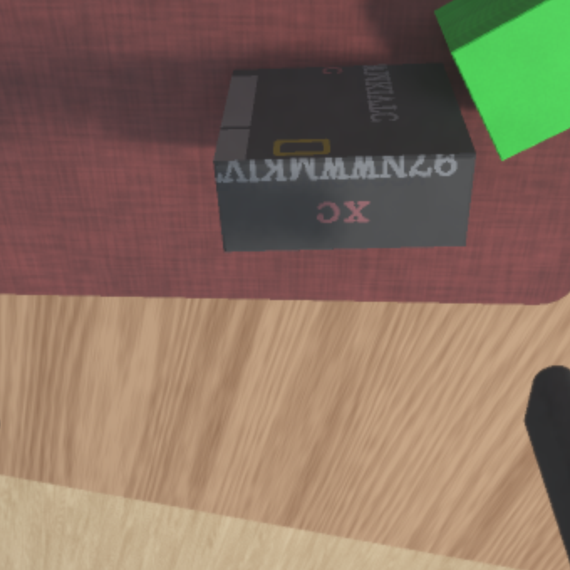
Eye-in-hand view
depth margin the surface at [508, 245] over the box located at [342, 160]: 8.6 centimeters
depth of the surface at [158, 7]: 22.8 centimeters
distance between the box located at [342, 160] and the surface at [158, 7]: 8.3 centimeters
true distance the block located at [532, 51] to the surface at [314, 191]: 6.6 centimeters
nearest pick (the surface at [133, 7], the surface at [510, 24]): the surface at [510, 24]
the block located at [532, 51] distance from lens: 19.7 centimeters
